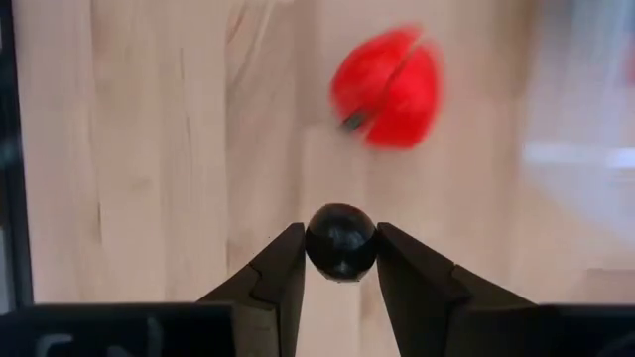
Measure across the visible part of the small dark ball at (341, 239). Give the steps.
Real size ≈ 2.3 cm
Opposite edges: (341, 204), (341, 281)
Apparent size = 281 - 204 = 77 px
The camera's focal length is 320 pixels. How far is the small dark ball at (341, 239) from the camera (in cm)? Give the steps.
Distance = focal length · real size / apparent size = 320 · 2.3 / 77 = 9.6 cm
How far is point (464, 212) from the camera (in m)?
0.20
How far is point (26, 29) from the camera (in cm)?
20.5
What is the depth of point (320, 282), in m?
0.21
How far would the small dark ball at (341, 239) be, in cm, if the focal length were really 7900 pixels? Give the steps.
Distance = focal length · real size / apparent size = 7900 · 2.3 / 77 = 236.0 cm
